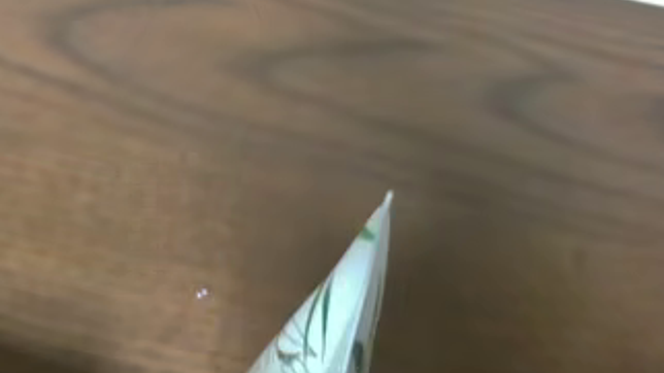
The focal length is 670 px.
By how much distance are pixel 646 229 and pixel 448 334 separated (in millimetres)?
121

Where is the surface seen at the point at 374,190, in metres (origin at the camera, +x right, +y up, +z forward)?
(0.020, -0.003, 0.337)

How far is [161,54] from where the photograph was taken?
13.85 inches

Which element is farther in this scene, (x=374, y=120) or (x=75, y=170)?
(x=374, y=120)

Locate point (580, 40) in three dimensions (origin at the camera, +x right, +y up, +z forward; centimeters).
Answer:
(13.7, 8.0, 40.4)

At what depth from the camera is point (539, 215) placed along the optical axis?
34.7 cm

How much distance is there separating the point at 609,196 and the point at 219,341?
21.0 cm

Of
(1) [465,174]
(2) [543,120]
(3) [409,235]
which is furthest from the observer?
(2) [543,120]

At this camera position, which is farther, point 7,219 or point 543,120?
point 543,120

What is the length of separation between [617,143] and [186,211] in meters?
0.228

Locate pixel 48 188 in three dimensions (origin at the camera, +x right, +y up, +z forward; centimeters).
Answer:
(-13.5, 0.0, 30.5)

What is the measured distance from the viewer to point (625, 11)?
1.377 ft

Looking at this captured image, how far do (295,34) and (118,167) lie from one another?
0.124 meters

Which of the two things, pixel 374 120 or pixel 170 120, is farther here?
pixel 374 120

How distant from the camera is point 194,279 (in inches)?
11.72

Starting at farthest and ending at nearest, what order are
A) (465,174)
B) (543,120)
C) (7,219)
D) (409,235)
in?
(543,120), (465,174), (409,235), (7,219)

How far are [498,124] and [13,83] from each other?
9.86 inches

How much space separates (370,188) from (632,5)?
0.204 metres

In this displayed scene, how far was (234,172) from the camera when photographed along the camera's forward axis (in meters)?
0.327

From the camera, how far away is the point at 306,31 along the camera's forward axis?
1.230 ft

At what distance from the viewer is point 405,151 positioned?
13.77 inches

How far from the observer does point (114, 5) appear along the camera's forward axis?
361 millimetres

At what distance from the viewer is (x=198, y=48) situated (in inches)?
14.09
